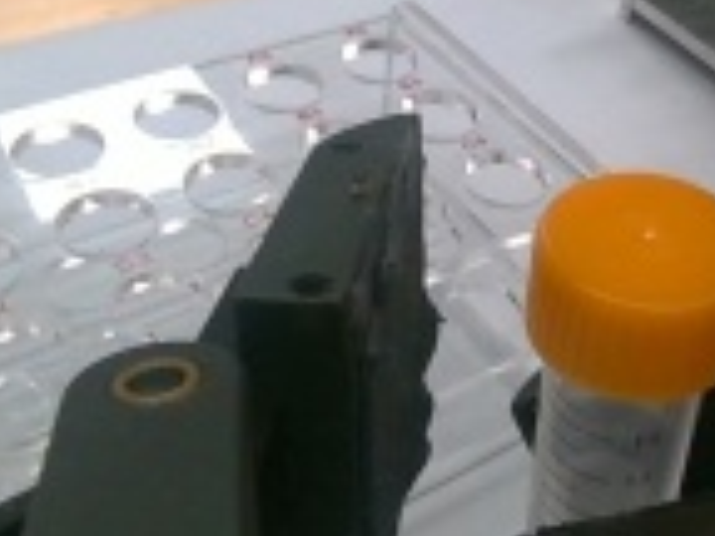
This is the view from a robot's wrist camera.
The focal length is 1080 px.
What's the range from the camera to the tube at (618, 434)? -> about 104 millimetres
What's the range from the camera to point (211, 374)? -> about 74 millimetres
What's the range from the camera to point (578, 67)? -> about 373 millimetres
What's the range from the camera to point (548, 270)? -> about 96 millimetres
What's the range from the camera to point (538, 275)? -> about 97 millimetres
